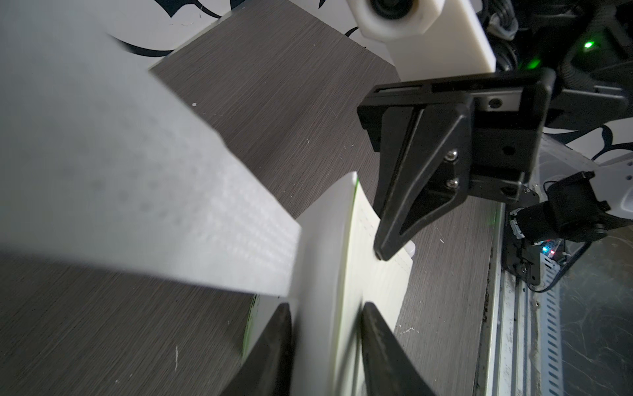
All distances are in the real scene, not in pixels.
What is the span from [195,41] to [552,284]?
0.824m

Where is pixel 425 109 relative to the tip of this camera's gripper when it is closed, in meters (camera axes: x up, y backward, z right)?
(0.093, -0.029, 0.058)

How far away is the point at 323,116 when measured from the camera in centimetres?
45.6

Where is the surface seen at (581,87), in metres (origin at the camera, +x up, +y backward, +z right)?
(0.062, -0.143, 0.168)

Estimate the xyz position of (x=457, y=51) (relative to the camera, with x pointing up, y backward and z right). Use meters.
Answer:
(0.069, -0.117, 0.071)

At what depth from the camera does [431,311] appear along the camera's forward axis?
0.347 meters

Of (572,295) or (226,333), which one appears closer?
(226,333)

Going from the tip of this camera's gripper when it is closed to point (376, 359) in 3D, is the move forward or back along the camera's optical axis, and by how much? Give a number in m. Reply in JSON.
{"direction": "back", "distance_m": 0.032}

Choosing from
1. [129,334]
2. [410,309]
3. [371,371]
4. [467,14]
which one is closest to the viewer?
[371,371]

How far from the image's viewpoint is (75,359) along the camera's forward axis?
0.786 feet

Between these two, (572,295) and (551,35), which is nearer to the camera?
(551,35)

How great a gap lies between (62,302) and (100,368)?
0.086 m

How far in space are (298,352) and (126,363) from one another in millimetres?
299

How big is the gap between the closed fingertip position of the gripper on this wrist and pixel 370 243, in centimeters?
3.7

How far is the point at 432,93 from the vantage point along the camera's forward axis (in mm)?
130

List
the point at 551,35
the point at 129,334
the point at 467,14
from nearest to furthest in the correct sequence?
the point at 467,14
the point at 551,35
the point at 129,334

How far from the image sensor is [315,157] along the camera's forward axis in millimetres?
411

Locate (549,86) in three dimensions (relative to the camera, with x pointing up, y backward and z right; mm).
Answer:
(46, -105, 108)

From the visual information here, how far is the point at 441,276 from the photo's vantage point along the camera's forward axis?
374 mm

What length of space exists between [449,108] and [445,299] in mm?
345

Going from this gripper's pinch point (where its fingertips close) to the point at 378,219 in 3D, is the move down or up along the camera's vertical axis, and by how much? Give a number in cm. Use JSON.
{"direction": "up", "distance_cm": 3.7}

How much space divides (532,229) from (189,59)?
72.1 centimetres

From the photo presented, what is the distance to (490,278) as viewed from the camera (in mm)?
406

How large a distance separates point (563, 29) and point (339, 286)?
19.7 centimetres

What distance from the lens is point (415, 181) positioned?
111 millimetres

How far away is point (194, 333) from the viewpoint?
10.63 inches

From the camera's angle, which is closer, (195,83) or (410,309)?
(410,309)
